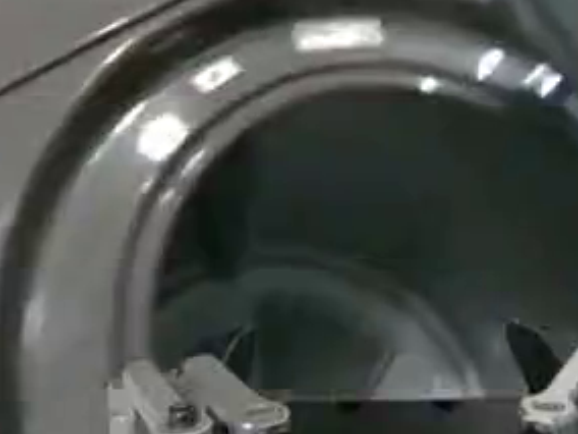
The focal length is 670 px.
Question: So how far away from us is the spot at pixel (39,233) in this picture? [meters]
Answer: 0.422 m

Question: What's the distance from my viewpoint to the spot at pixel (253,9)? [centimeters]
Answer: 50.2 cm

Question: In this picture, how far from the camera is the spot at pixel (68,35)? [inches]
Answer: 19.1 in

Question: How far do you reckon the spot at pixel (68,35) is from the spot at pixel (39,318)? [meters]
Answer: 0.203 m

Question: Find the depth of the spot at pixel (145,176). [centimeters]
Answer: 44.7 cm

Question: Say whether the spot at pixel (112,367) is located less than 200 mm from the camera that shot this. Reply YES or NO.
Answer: NO

